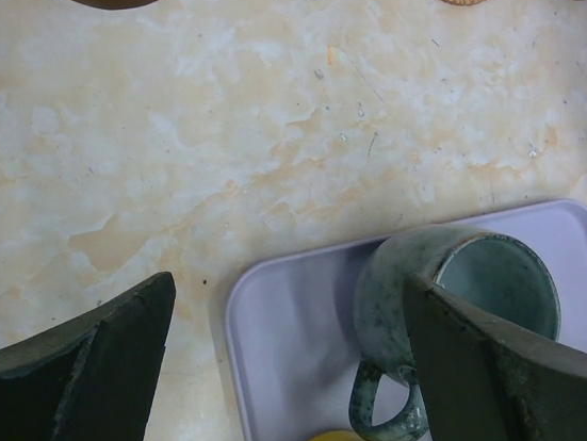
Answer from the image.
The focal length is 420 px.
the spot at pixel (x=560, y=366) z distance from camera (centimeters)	6.9
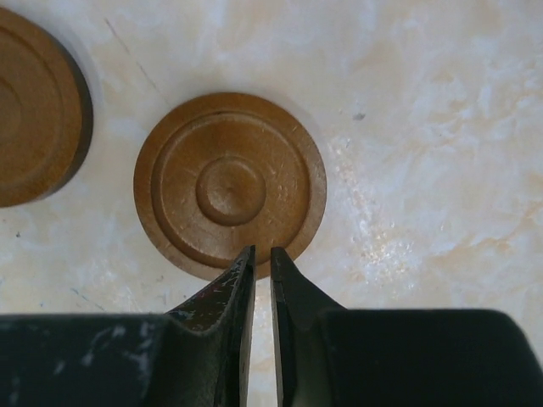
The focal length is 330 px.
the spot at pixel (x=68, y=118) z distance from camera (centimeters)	18.0
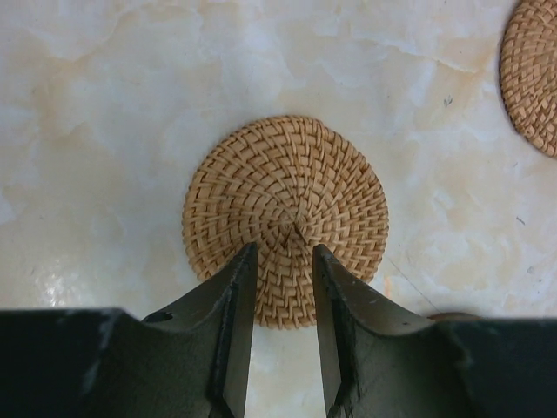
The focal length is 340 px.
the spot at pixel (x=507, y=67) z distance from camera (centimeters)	18.0
